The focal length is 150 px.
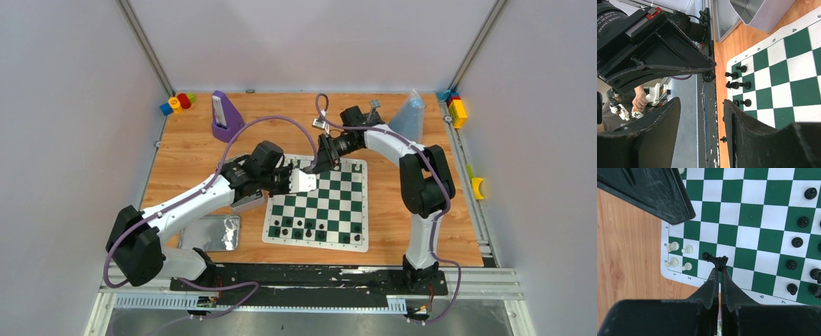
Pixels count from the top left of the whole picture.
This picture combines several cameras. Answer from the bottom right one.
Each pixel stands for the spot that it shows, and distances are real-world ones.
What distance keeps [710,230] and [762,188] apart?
11.2cm

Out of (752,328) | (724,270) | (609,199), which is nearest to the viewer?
(752,328)

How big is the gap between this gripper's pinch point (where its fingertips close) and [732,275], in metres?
0.133

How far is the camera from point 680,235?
31.4cm

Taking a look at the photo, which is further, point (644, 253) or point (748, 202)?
point (644, 253)

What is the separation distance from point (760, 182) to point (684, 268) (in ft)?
0.666

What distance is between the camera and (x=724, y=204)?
0.263 m

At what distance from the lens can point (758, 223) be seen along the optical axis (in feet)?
0.794

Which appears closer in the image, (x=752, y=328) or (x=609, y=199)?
(x=752, y=328)

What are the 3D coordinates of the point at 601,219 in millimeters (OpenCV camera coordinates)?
(-281, -85, 418)

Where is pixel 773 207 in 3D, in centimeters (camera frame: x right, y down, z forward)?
(10.0, -6.9, 22.9)

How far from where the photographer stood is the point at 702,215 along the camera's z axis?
28.6cm

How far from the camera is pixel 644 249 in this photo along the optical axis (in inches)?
14.35

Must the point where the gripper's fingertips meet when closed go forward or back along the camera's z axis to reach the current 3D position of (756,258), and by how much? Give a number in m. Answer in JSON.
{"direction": "forward", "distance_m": 0.103}

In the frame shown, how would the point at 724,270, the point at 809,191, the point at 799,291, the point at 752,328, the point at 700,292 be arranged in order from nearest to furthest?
the point at 752,328, the point at 700,292, the point at 724,270, the point at 809,191, the point at 799,291

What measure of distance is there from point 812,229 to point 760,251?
0.272ft

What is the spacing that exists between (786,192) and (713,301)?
8.55 inches

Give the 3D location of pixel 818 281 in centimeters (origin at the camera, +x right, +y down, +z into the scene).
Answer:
(15.1, 4.1, 19.6)

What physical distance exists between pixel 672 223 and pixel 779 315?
0.083m

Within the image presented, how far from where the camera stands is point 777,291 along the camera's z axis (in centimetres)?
24.4

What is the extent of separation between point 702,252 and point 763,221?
12.7 centimetres

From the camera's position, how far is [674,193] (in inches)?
3.66

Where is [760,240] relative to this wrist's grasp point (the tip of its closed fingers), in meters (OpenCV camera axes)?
(0.075, -0.038, 0.096)

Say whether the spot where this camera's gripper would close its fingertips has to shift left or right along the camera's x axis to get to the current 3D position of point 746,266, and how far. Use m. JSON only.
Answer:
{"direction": "right", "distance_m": 0.054}

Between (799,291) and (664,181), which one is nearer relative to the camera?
(664,181)

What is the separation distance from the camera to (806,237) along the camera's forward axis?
0.214 meters

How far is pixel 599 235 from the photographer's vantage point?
0.430 m
